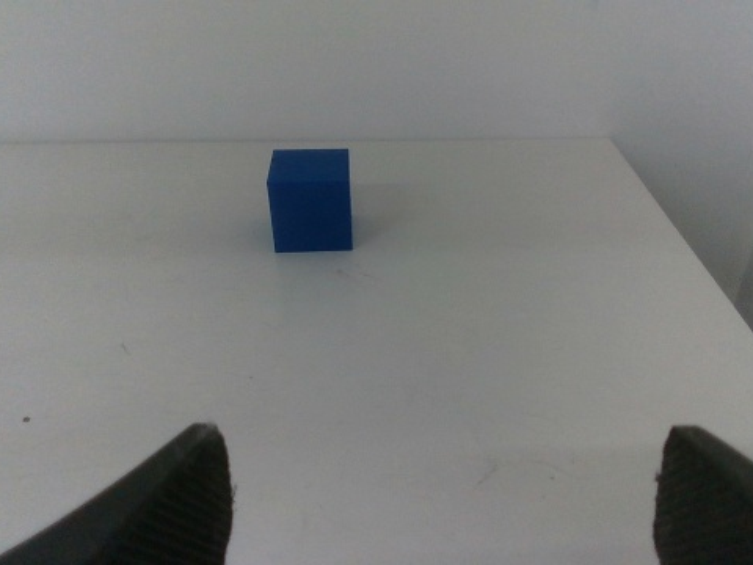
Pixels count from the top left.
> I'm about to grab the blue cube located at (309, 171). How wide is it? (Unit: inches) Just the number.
2
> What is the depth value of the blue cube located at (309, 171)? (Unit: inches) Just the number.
18
